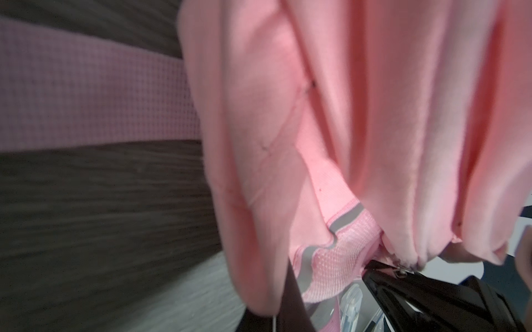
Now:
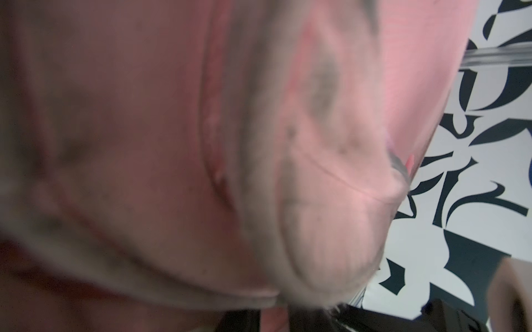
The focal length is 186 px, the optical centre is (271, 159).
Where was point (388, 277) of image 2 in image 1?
hidden
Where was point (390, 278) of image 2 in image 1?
hidden
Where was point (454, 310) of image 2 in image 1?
moved
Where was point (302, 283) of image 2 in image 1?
moved
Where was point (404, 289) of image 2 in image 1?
hidden
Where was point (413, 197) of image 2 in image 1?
hidden
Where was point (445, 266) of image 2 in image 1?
hidden
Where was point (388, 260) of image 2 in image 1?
hidden
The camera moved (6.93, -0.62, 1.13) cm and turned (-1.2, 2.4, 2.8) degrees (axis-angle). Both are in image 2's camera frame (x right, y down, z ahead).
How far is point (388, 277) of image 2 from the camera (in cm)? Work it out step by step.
In image 1: hidden, so can't triangulate
Depth: about 65.8 cm
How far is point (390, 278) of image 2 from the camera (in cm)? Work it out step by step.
In image 1: hidden, so can't triangulate
Depth: about 65.3 cm
